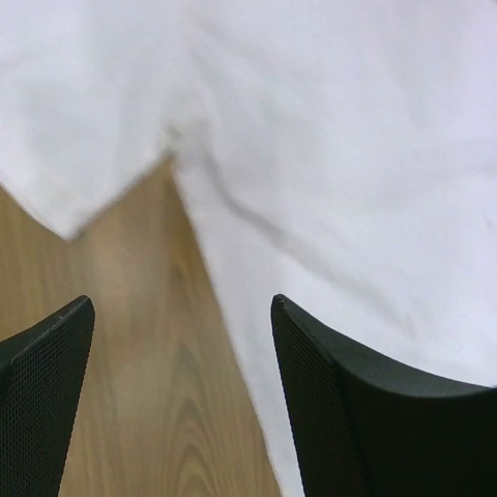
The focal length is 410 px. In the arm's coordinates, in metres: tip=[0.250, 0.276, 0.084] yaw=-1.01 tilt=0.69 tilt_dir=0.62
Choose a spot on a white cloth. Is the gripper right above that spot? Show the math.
White cloth: pixel (346, 140)
Going straight down, the gripper lands at: (192, 262)
Error right in the picture ≈ 0.077 m
Error up in the picture ≈ 0.063 m
Picture right, in the arm's axes = (cos(yaw), sin(yaw)) = (cos(-1.01), sin(-1.01)) = (0.532, -0.847)
Picture up, in the arm's axes = (-sin(yaw), cos(yaw)) = (0.847, 0.532)
Move = error right × picture right + error up × picture up = 0.077 × (0.532, -0.847) + 0.063 × (0.847, 0.532) = (0.094, -0.032) m
New position = tip + move = (0.250, 0.276) + (0.094, -0.032) = (0.344, 0.244) m
Distance to move = √(0.094² + (-0.032)²) = 0.099 m
Lined up (within 0.02 m)? 0.099 ≥ 0.02, so no
